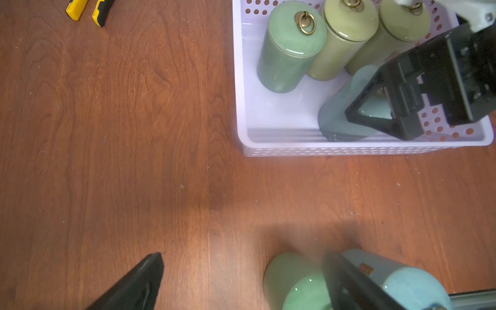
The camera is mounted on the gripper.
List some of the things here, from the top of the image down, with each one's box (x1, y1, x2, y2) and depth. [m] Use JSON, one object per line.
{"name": "white plastic basket", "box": [233, 0, 494, 157], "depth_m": 0.290}
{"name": "yellow-green canister", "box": [307, 0, 379, 81], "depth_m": 0.232}
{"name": "yellow-green canister", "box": [346, 0, 431, 74], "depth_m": 0.244}
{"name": "green canister", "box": [257, 1, 326, 93], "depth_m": 0.218}
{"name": "green canister", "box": [263, 252, 331, 310], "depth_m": 0.176}

